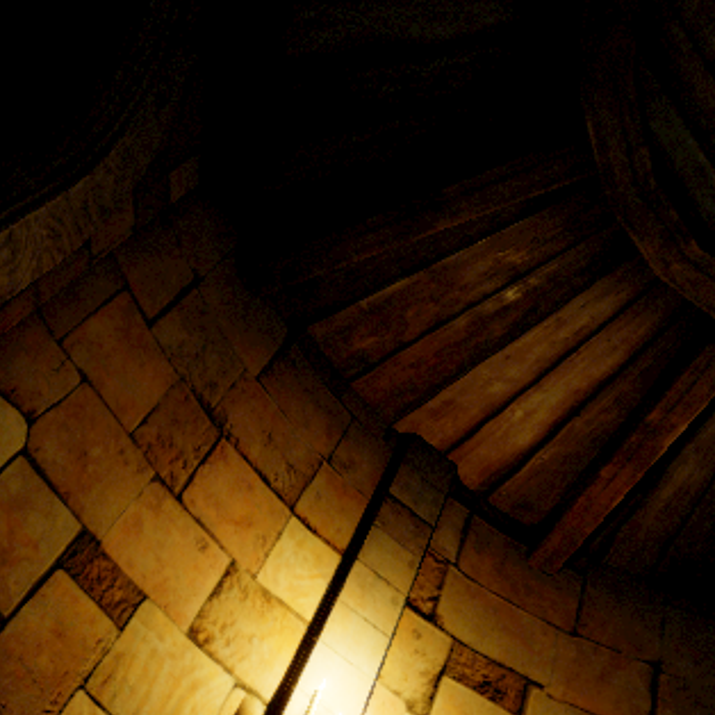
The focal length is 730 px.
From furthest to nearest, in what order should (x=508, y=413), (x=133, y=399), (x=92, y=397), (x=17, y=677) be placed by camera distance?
(x=508, y=413) > (x=133, y=399) > (x=92, y=397) > (x=17, y=677)

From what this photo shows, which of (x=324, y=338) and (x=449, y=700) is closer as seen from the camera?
(x=449, y=700)

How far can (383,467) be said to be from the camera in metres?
5.95

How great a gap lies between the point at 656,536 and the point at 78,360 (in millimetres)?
4655

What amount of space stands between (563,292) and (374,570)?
2298 mm

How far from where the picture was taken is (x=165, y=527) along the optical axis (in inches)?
167

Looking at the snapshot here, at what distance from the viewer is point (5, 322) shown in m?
3.58

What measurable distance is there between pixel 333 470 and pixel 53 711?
2789 mm

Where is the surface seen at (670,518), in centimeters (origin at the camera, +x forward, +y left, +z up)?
(587, -241, -127)

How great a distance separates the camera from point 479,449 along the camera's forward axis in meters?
6.13

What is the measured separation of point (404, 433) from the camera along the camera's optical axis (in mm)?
6303

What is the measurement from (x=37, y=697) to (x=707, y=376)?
423 cm

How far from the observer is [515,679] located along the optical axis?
17.1 ft

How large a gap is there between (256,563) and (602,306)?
2.87 meters

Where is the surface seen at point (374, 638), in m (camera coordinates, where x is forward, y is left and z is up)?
(4.74, -0.11, -1.89)

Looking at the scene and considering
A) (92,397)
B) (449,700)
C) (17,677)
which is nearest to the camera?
(17,677)

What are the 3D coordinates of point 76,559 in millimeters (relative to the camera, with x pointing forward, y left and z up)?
(3685, 1517, -1081)

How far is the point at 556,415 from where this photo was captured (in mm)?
5713

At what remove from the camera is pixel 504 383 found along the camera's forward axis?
5.72m

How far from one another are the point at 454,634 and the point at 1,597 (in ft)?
10.8

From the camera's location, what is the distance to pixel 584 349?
536 cm

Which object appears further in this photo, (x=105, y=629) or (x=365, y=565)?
(x=365, y=565)

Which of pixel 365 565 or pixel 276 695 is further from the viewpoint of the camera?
pixel 365 565
